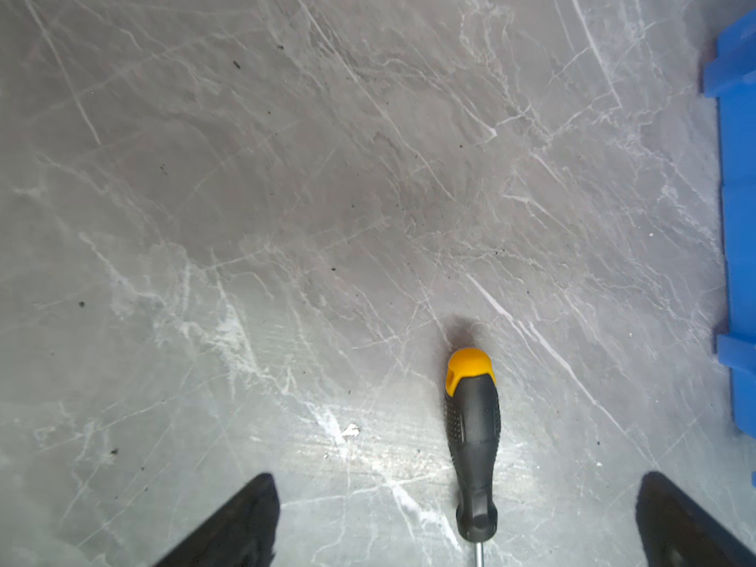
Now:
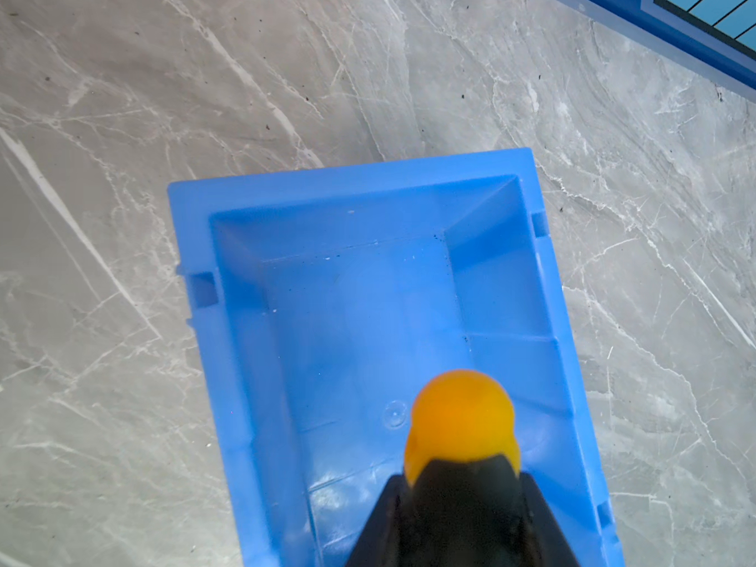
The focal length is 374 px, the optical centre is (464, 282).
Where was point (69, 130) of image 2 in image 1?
out of view
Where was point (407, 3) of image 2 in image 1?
out of view
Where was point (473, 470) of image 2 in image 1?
moved
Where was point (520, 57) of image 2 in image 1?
out of view
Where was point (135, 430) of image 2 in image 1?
[594, 208]
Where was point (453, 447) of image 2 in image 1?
moved
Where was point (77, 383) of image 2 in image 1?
[552, 147]
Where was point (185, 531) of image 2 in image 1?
[625, 322]
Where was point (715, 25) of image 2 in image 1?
out of view
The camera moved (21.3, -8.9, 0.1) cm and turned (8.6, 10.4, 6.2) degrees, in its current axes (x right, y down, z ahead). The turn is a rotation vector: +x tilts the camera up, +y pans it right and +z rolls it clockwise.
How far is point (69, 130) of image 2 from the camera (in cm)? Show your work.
In image 1: out of view, so can't triangulate
Depth ≈ 21.0 cm
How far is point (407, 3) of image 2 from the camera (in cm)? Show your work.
In image 1: out of view, so can't triangulate
Depth ≈ 29.3 cm
